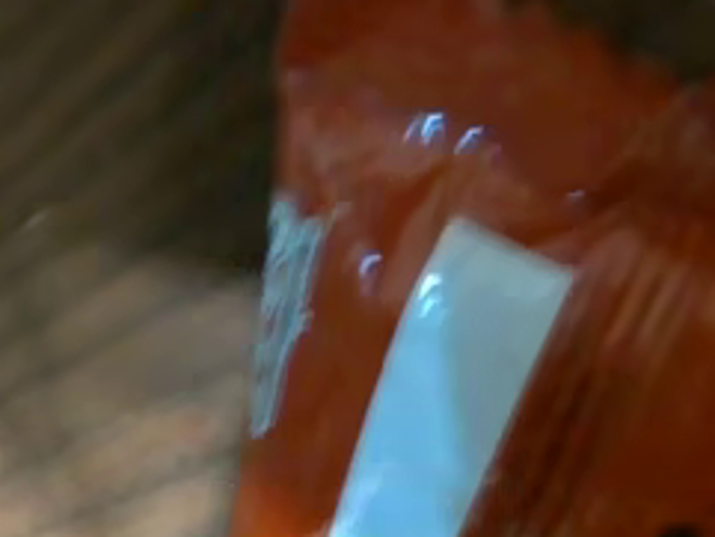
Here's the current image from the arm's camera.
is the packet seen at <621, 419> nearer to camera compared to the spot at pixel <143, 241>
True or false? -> True.
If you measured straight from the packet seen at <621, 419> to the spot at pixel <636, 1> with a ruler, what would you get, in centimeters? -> 3 centimeters.
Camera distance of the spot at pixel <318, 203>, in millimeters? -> 69 millimeters.
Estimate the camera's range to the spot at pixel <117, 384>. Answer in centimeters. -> 10 centimeters.
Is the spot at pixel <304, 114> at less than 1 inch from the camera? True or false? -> False.
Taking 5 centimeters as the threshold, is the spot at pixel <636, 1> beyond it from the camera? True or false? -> True.
